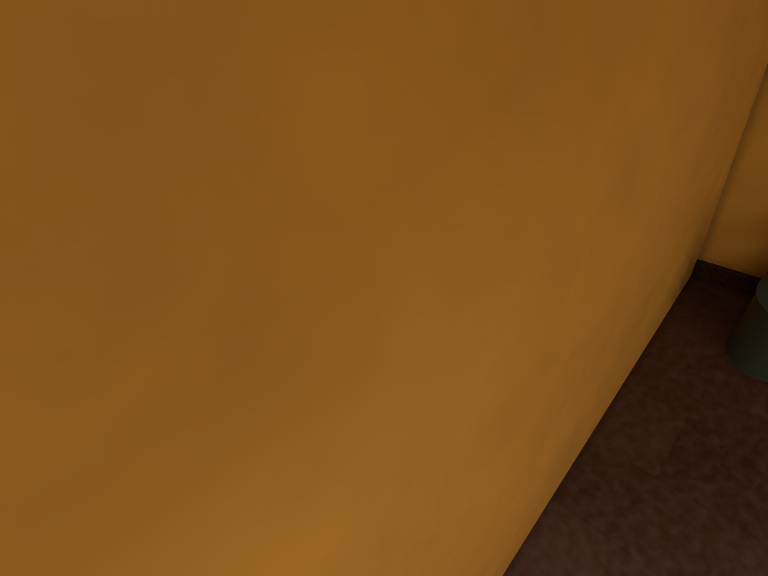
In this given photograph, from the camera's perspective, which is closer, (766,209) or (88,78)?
(88,78)

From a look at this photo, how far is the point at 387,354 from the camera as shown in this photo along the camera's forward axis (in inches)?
21.19

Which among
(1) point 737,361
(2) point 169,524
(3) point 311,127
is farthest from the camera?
(1) point 737,361

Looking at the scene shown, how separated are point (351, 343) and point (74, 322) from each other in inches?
10.42

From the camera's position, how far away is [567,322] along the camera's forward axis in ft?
3.459

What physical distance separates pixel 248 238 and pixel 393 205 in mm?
162

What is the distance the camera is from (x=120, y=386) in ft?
1.008

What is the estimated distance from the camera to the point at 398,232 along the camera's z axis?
1.511ft

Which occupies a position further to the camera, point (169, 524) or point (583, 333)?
point (583, 333)

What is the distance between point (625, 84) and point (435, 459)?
0.742m

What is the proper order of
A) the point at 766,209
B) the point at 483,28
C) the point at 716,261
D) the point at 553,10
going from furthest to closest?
the point at 716,261 → the point at 766,209 → the point at 553,10 → the point at 483,28

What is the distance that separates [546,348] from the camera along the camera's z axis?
1.014 meters

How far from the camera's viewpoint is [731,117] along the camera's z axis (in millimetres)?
1513

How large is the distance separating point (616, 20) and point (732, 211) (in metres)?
1.993

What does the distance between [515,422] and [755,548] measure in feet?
4.792

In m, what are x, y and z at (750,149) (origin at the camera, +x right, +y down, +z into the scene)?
(1.576, -0.596, 1.842)

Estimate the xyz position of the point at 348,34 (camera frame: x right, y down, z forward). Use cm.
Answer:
(-2.7, -19.3, 32.7)

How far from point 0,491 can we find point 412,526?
0.724 m

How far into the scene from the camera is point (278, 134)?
1.043 feet

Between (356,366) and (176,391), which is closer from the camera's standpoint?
(176,391)

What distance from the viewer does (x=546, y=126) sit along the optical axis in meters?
0.599

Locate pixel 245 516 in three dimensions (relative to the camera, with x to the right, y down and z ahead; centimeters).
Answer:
(-15.0, 24.8, 46.4)

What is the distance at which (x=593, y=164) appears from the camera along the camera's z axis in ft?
2.546
